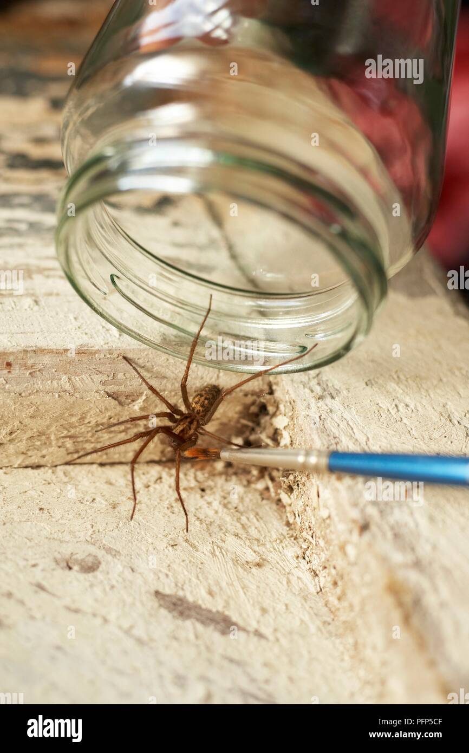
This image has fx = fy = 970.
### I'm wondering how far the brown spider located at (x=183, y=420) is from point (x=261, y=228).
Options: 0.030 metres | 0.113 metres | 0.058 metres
0.058 metres

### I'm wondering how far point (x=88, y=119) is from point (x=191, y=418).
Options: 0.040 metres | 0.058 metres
0.058 metres

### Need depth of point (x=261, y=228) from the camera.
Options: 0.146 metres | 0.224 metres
0.224 metres

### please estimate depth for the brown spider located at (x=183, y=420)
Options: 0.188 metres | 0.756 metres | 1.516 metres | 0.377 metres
0.188 metres

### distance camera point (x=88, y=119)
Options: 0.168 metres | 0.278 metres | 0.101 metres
0.168 metres

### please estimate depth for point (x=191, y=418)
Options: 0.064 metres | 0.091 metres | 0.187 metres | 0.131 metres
0.187 metres

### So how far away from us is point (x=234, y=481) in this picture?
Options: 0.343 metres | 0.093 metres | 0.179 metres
0.179 metres

